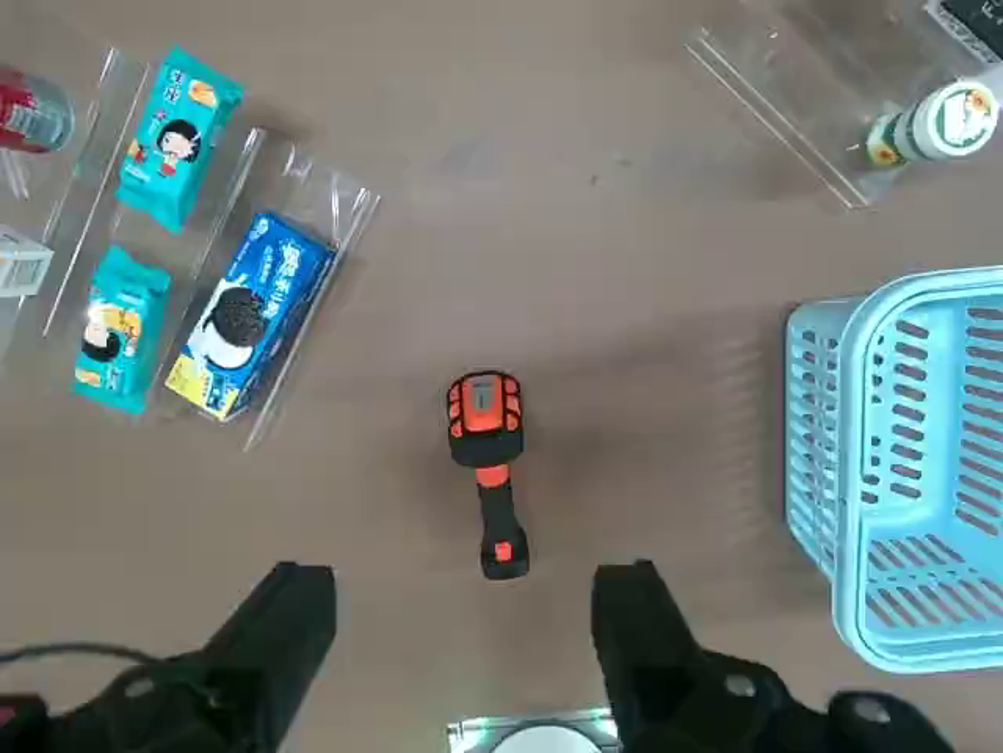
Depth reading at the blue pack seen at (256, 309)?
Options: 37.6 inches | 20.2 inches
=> 20.2 inches
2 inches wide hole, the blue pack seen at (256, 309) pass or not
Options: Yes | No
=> No
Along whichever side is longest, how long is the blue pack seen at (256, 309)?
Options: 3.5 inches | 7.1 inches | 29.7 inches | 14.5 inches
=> 7.1 inches
